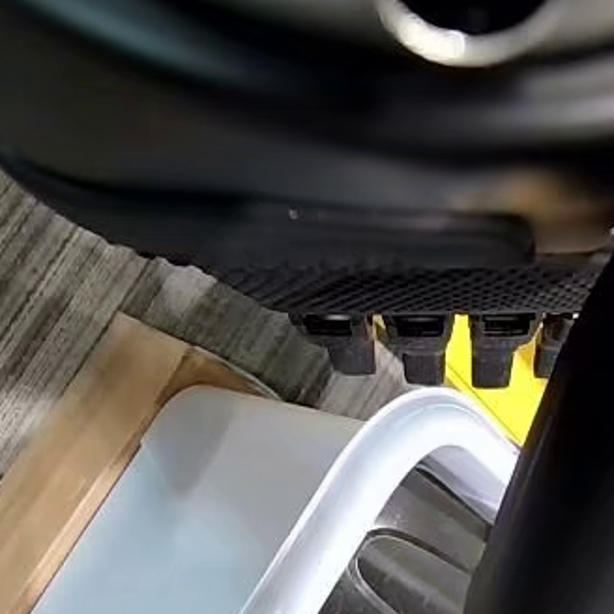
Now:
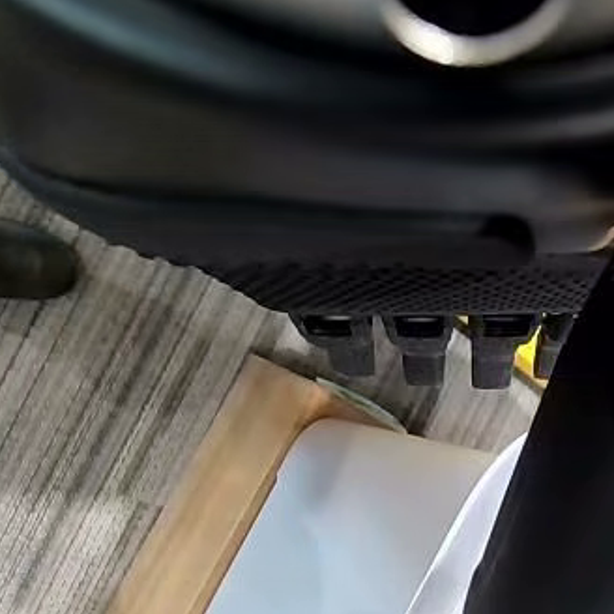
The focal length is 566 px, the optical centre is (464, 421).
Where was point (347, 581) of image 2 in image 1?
[206, 550]
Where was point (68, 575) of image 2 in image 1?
out of view
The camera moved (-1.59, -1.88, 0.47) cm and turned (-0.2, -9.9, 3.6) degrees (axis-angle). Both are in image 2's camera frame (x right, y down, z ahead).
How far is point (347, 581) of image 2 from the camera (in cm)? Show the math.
Same point in image 1: (206, 550)
Lens distortion: small
With the camera's turn undone = (206, 550) rotated by (0.2, 9.9, -3.6) degrees = (324, 552)
Shift in y = 552 - 581 = -29 px
Pixels from centre = 552 - 421 = 131 px
Depth = (focal length × move down - pixels from centre × move ahead) / shift = (566 × (-1.88) - 131 × 0.47) / (-29) = (-1064.08 - 61.57) / (-29) = -1125.65 / (-29) = 38.8 cm
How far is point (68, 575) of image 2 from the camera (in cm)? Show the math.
Same point in image 1: out of view, so can't triangulate
Depth ≈ 58.3 cm
